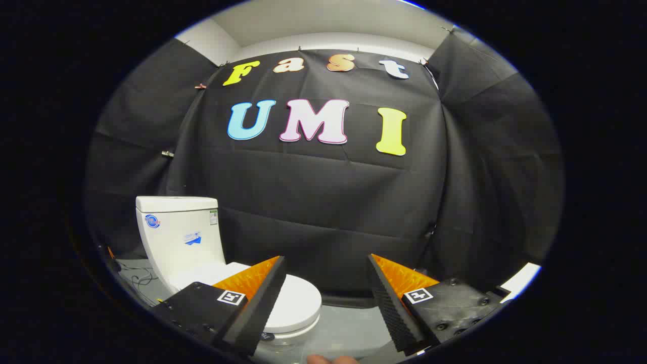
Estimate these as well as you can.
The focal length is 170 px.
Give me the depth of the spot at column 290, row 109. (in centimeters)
86.1 cm.

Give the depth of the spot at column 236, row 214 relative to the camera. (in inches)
31.4 in.

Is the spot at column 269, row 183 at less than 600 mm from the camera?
No.

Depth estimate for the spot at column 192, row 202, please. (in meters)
0.427 m.

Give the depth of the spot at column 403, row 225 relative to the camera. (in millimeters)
735 mm.

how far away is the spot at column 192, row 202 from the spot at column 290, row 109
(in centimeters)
77.2 cm.

